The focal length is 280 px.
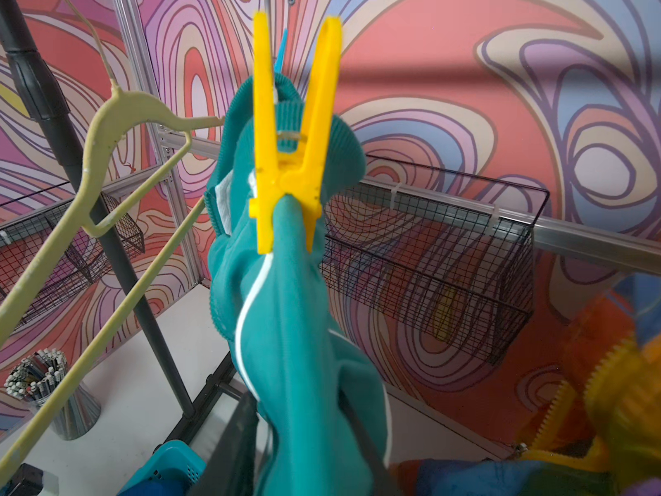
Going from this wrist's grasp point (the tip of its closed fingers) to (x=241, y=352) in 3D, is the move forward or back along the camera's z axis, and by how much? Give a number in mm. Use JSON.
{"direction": "back", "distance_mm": 17}

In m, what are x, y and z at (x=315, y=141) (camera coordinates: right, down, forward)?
(-0.005, -0.029, 0.082)

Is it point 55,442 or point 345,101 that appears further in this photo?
point 55,442

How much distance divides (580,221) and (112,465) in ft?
2.827

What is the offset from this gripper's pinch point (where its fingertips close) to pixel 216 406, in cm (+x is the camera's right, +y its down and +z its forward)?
(-25.0, 28.7, 50.9)

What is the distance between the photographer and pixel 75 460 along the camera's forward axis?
0.486 metres

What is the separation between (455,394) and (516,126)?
50.7 cm

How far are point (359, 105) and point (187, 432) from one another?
67.0 centimetres

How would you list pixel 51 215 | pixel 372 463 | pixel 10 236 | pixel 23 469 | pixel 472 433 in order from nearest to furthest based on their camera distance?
pixel 372 463, pixel 23 469, pixel 10 236, pixel 51 215, pixel 472 433

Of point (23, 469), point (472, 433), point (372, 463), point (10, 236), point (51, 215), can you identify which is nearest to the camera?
point (372, 463)

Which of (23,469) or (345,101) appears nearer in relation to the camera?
(23,469)

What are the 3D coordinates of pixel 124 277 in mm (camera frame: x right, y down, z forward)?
(-276, 37, 334)

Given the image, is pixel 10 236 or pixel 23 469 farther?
pixel 10 236

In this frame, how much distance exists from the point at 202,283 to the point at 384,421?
37.02 inches

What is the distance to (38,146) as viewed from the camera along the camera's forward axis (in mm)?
467

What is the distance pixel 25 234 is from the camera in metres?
0.466

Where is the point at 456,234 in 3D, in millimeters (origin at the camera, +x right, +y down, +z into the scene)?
(195, -19, 476)

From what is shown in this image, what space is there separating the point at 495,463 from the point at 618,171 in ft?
1.106

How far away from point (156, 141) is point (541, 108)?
0.765 metres

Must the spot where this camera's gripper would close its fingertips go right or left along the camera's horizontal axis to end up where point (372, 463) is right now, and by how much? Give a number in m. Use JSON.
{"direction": "right", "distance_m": 0.023}

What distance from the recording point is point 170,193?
73.9 centimetres

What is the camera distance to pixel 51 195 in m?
0.504

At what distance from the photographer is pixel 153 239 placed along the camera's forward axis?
73.9cm

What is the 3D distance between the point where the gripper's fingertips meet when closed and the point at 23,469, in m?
0.400

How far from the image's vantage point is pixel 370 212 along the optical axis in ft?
1.750

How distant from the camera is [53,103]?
225 mm

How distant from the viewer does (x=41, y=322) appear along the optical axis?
545 millimetres
